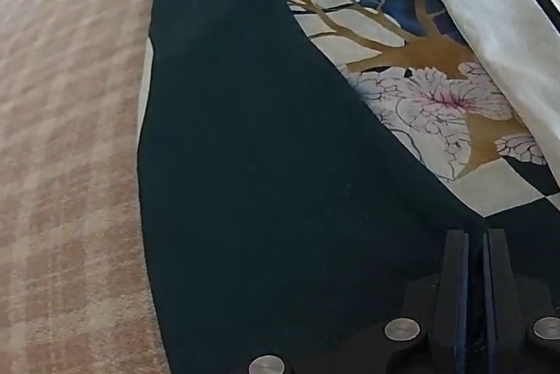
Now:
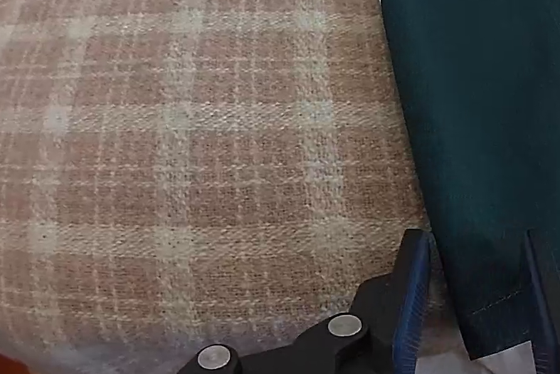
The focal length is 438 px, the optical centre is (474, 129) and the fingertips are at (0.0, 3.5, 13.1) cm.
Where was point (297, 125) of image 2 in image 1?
[87, 329]
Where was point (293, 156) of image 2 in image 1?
[86, 358]
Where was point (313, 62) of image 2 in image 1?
[97, 263]
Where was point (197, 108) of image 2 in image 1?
[28, 326]
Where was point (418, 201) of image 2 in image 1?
out of view
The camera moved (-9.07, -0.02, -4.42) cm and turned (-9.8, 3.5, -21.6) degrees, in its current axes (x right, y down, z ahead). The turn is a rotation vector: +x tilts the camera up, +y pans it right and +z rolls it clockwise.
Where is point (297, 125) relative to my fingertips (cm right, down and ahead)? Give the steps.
Same point in image 1: (87, 329)
Lens distortion: too large to triangulate
Depth ≈ 13.2 cm
Right of the camera ≈ -5.7 cm
Down from the camera ≈ -0.1 cm
From the fingertips = (right, down, depth) - fingertips = (-5.7, -0.1, 13.2) - (0.0, 3.5, 13.1) = (-5.7, -3.6, 0.1) cm
Would the fingertips close on that exact spot? no
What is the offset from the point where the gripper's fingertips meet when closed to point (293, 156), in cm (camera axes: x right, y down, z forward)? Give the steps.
Same point in image 1: (86, 358)
Lens distortion: too large to triangulate
Depth ≈ 12.6 cm
Right of the camera ≈ -5.5 cm
Down from the camera ≈ 0.8 cm
From the fingertips = (right, down, depth) - fingertips = (-5.5, 0.8, 12.6) - (0.0, 3.5, 13.1) = (-5.5, -2.7, -0.5) cm
Would the fingertips close on that exact spot? no
